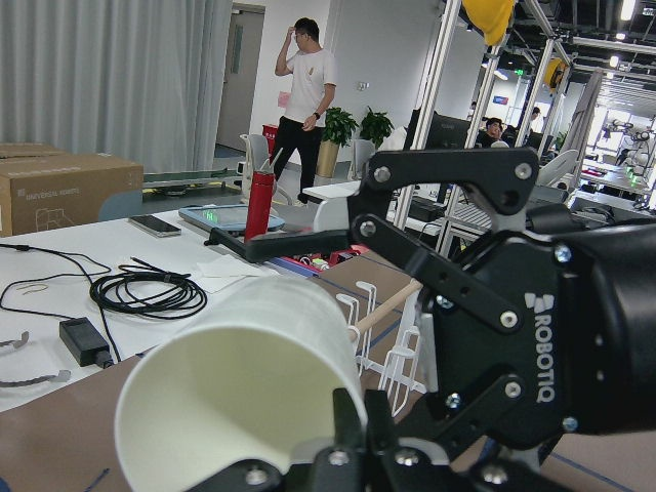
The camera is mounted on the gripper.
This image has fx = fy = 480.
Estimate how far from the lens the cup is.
around 19.7 cm

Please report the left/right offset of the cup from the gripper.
left: 5.0 cm

